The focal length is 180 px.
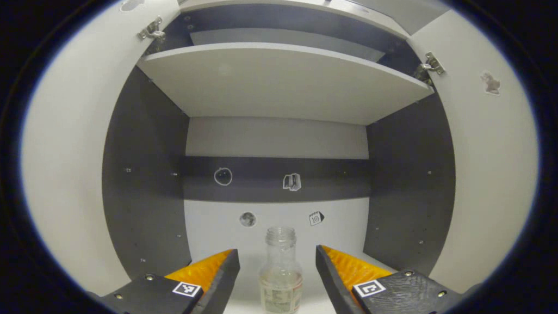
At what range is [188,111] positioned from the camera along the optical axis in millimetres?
374

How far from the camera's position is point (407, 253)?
24.3 centimetres

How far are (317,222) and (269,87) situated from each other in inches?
14.85

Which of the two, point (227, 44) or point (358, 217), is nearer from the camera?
point (227, 44)

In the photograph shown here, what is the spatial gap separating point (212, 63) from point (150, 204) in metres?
0.274

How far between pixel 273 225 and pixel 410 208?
0.326m

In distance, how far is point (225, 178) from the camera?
398 mm

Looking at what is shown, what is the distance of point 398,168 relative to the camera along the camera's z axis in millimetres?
334

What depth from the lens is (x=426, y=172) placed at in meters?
0.248

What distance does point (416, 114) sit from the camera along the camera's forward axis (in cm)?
27.2

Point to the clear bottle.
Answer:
(280, 272)

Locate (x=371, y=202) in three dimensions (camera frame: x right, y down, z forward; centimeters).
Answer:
(26.5, 14.5, 43.1)

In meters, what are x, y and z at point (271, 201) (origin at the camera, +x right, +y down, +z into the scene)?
(-0.018, 0.122, 0.407)

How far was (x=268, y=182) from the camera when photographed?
1.350 feet

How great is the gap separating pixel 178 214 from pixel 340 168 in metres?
0.426

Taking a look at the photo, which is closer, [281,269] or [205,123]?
[281,269]

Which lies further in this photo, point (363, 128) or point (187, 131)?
point (363, 128)

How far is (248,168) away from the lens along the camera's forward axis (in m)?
0.409
